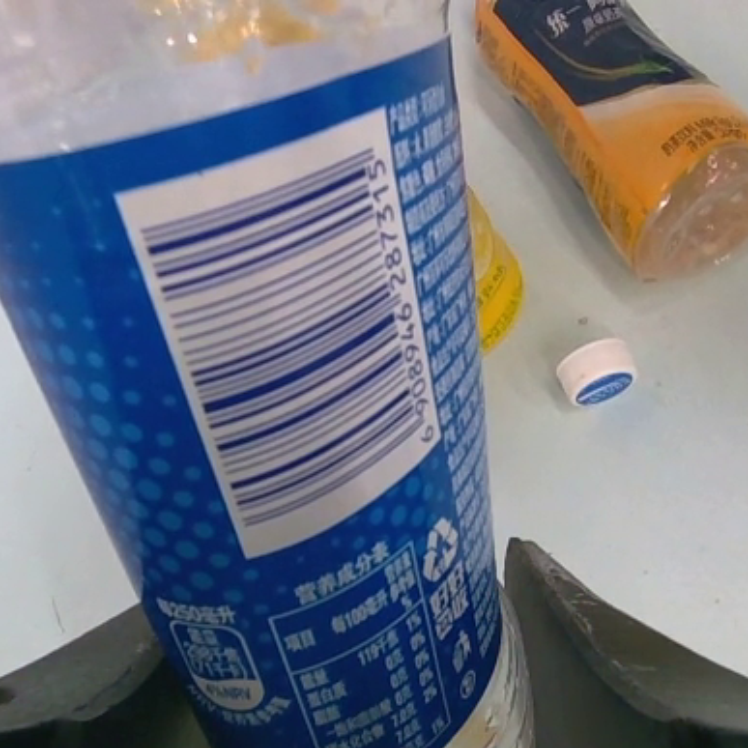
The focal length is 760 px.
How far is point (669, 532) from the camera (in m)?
0.296
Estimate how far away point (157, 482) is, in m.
0.073
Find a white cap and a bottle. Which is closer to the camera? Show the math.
White cap: at (600, 368), depth ≈ 30.1 cm
Bottle: at (681, 174), depth ≈ 27.3 cm
Comparison: 27.3 < 30.1
Answer: bottle
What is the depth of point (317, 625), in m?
0.082
